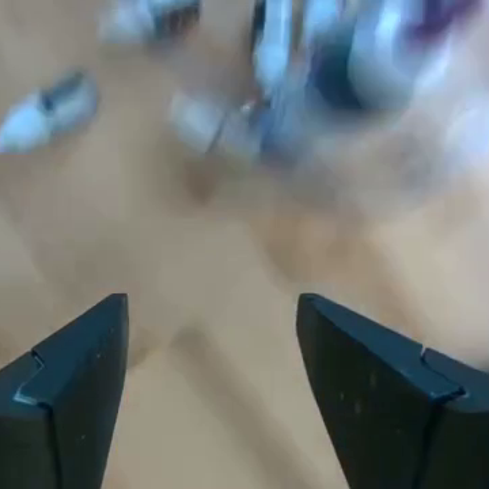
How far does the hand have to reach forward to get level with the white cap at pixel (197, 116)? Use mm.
122 millimetres
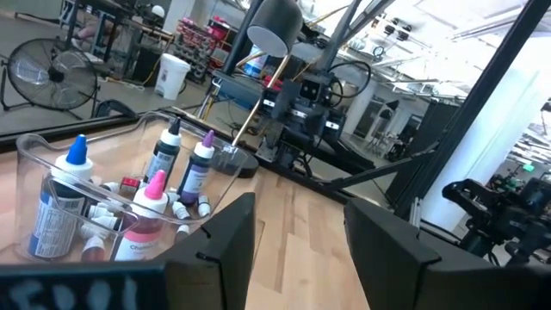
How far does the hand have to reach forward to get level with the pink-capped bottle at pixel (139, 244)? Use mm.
113 millimetres
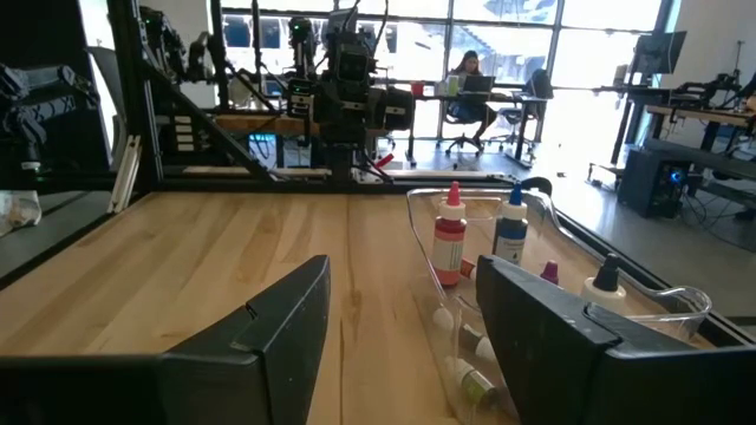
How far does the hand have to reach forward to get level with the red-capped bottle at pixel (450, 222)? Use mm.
294 millimetres
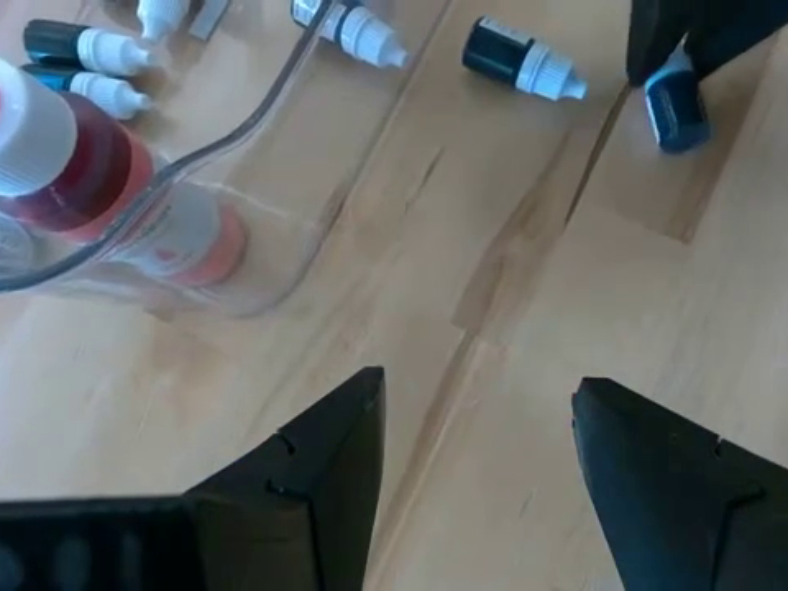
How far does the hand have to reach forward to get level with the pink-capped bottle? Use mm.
20 millimetres
